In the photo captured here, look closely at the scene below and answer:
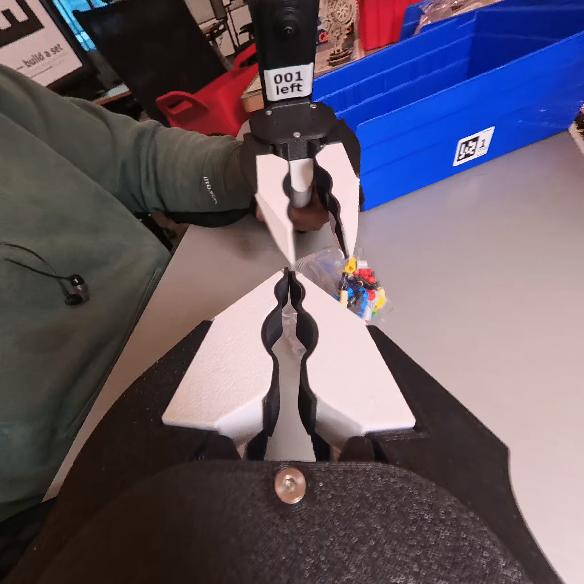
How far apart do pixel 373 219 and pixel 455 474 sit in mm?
298

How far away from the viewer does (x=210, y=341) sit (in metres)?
0.09

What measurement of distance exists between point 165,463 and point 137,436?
1.0 cm

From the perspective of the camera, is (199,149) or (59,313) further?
(199,149)

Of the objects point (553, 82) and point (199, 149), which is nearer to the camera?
point (553, 82)

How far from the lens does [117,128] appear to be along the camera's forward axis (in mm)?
385

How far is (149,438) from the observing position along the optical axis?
60 millimetres

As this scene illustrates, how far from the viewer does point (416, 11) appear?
0.53m

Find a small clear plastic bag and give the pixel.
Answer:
(360,289)

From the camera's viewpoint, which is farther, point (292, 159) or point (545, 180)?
point (545, 180)

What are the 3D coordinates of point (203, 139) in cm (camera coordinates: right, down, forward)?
(-12.0, -20.8, 37.1)

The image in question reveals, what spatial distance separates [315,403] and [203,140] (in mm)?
401

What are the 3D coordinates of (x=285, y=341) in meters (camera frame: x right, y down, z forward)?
(-0.006, 0.045, 0.244)

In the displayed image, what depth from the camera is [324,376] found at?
0.246 feet

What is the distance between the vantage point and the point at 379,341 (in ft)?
0.29

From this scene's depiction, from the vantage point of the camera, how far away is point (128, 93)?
2641mm

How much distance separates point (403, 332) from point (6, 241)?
14.02 inches

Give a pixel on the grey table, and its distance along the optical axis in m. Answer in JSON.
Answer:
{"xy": [491, 289], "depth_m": 0.221}

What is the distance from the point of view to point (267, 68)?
0.21 metres
